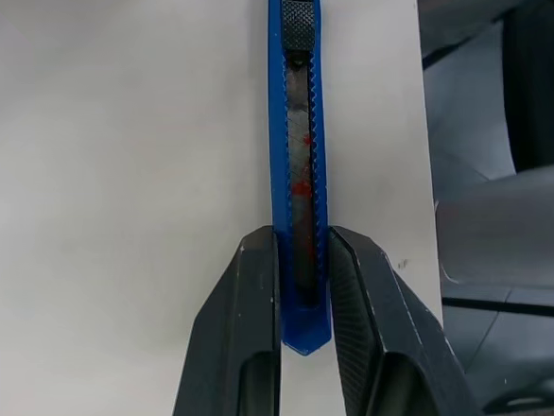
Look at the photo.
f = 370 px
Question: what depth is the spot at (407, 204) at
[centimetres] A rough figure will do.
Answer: 11 cm

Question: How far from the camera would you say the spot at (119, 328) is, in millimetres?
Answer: 108 mm

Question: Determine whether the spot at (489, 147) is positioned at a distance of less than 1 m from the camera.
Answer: yes

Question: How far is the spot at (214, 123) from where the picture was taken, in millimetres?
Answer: 115 mm

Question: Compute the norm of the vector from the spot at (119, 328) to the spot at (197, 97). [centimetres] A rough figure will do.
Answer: 7 cm

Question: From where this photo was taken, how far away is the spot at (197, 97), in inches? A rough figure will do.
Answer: 5 in

